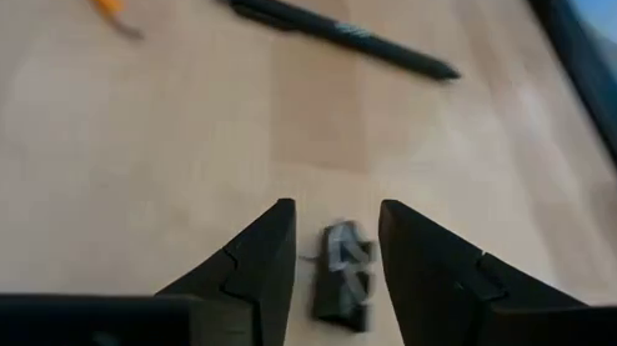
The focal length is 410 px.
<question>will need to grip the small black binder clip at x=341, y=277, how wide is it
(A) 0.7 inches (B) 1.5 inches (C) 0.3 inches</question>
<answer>A</answer>
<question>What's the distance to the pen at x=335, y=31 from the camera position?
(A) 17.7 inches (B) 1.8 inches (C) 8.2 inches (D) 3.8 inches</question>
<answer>C</answer>
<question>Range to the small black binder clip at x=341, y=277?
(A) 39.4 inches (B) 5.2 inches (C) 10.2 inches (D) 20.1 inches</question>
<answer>B</answer>
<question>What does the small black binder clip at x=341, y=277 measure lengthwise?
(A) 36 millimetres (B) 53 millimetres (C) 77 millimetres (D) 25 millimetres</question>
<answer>A</answer>
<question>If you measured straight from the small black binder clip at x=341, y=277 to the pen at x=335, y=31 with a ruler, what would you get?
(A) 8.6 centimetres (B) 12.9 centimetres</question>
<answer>B</answer>
